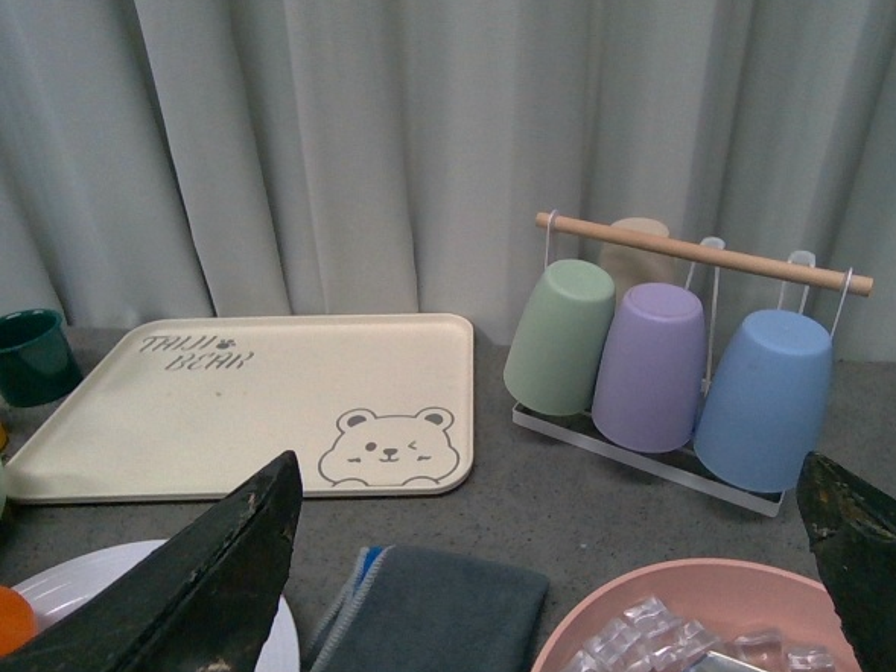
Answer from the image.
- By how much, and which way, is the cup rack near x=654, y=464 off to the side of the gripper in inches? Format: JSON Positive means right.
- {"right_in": 4.9}
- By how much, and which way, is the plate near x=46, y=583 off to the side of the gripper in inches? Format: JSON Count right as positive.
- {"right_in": -11.3}
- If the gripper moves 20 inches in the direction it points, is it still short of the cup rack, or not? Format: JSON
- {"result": false}
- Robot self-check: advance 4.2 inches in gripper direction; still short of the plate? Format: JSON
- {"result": true}
